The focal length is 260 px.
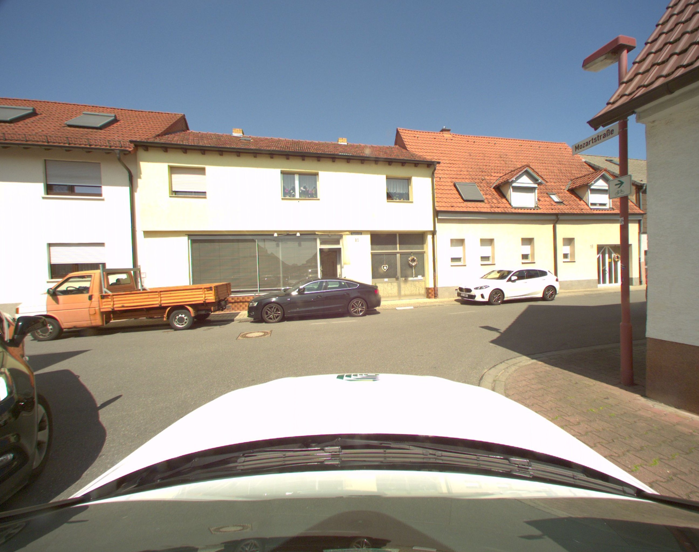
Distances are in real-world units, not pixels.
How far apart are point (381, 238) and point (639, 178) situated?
32.3 feet

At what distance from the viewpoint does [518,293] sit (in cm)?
1080

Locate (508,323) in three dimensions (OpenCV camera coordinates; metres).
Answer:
(4.12, 1.28, 6.99)

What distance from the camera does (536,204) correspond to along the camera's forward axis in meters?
14.1

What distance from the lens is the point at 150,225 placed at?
10039 millimetres

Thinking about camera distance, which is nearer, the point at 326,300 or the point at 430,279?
the point at 326,300

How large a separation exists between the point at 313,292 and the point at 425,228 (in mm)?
6755

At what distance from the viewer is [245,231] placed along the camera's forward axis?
1091 cm

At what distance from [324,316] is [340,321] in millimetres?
1407

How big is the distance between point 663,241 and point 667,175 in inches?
27.6

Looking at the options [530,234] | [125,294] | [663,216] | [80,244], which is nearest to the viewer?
[663,216]

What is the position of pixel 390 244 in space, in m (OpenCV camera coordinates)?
(1.72, -1.46, 12.66)

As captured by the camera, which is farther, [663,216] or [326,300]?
[326,300]

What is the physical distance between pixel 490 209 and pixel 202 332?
533 inches

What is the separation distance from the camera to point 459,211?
12.7 m

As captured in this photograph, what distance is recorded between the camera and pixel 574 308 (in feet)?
28.5

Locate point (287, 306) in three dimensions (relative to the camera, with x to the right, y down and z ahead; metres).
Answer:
(-2.18, 1.03, 8.49)

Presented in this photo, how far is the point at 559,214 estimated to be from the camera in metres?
13.9

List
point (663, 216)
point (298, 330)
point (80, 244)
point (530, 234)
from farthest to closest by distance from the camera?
1. point (530, 234)
2. point (80, 244)
3. point (298, 330)
4. point (663, 216)

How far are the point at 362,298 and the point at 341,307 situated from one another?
36.7 inches

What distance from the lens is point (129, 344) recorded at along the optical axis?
19.9 ft

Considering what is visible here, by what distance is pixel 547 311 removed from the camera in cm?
839

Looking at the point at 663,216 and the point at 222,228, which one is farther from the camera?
the point at 222,228
